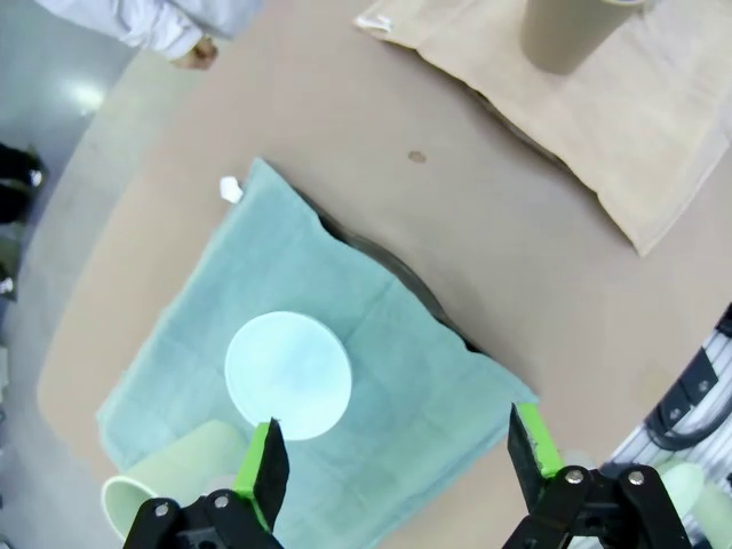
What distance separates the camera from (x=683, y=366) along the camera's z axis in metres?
0.352

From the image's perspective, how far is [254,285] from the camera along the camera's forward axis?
1.259ft

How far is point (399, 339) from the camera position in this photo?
37.1 cm

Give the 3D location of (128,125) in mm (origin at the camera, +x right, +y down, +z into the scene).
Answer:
(-879, -615, 1212)

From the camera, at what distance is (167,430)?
1.377 ft

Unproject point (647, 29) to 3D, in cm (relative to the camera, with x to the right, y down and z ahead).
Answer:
(28.9, -28.3, 30.2)

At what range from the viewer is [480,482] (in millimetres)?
393

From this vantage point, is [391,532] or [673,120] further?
[391,532]

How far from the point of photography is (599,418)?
1.212ft

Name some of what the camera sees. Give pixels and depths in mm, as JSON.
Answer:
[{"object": "green mat", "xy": [378, 342], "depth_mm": 375}, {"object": "tumbler", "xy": [173, 479], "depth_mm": 284}, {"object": "bowl", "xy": [286, 375], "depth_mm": 353}]

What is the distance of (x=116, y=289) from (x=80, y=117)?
137.4cm

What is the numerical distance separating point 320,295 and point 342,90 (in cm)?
19.5

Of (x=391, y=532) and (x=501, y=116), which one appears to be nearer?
(x=501, y=116)

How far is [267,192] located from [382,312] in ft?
0.495

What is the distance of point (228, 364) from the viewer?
34.7cm

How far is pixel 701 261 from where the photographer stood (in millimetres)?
335

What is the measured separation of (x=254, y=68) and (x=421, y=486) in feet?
1.491

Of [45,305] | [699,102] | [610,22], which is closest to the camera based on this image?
[610,22]
